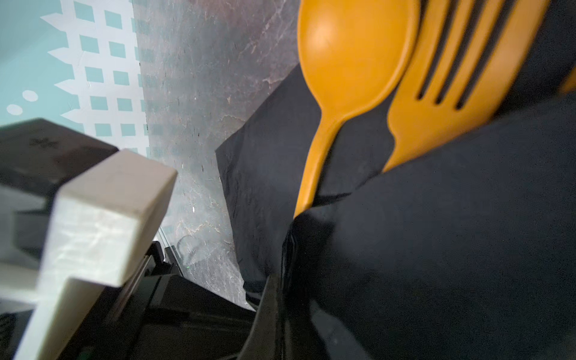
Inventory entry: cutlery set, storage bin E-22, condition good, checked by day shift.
I'd like the distance from the camera to the spoon seen at (352,46). I need it in m.
Answer:
about 0.065m
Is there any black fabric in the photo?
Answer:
Yes, there is.
Is it the case that the point at (350,75) lies farther from the camera than the point at (291,272)?
Answer:
no
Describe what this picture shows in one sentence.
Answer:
Orange utensils, including a spoon and a fork, rest partly tucked in black fabric on a grey surface, with black and white gripper parts at the lower left.
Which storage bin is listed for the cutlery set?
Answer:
Bin E-22
Who's farther from the camera here, the point at (272,267) or the point at (325,190)?
Answer:
the point at (272,267)
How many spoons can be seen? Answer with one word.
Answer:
One
